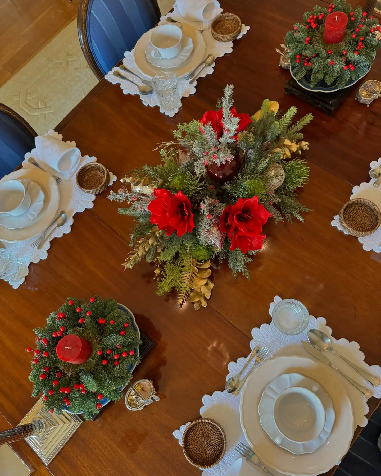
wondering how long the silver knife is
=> 21 cm
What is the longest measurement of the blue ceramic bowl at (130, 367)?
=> 27 cm
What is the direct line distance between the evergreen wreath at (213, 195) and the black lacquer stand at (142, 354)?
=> 43 cm
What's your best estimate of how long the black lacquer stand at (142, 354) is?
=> 25 cm
